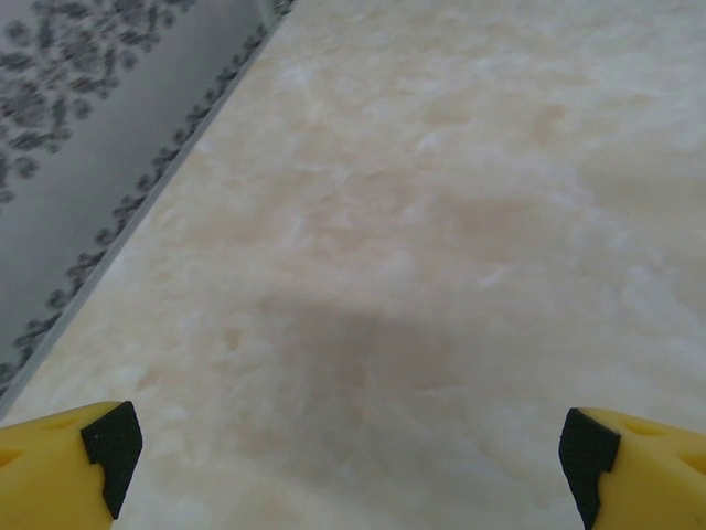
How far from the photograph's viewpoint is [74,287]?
329mm

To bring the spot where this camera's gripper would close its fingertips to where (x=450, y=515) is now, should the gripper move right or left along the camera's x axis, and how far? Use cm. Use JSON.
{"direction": "right", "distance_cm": 3.9}

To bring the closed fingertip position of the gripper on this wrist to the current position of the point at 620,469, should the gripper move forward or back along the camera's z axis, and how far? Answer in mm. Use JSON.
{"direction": "back", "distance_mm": 19}

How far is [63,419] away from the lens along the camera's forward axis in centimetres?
8.2

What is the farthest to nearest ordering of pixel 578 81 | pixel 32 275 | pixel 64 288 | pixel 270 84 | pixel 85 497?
pixel 270 84, pixel 64 288, pixel 32 275, pixel 578 81, pixel 85 497

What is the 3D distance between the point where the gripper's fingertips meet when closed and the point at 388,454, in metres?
0.096

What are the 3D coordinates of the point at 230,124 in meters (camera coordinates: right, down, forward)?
(-0.089, -0.111, 0.333)

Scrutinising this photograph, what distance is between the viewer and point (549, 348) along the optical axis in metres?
0.188

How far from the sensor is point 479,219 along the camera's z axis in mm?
234

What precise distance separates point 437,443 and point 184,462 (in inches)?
4.46

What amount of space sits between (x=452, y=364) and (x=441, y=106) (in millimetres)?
181

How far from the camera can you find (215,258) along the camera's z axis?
260mm

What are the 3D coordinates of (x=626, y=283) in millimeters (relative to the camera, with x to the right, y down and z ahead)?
(128, 7, 196)

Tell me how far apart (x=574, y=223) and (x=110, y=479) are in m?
0.220

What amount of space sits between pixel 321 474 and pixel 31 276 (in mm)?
253

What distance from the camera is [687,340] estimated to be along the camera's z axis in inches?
6.98

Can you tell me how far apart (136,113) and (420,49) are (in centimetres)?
23.4

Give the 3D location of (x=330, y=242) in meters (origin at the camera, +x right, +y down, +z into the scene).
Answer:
(-0.009, -0.015, 0.248)

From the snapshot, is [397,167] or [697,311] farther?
[397,167]

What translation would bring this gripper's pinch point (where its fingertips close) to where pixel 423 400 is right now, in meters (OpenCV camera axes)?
(0.033, 0.023, 0.094)

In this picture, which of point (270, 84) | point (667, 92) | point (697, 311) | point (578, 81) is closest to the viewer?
point (697, 311)

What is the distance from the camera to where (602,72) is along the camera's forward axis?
27.4 centimetres

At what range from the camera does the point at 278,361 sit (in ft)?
0.699

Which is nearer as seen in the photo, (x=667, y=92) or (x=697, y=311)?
(x=697, y=311)

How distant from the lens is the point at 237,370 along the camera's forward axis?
0.707 ft

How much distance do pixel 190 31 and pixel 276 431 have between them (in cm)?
36.5

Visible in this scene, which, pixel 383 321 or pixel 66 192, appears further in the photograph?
pixel 66 192
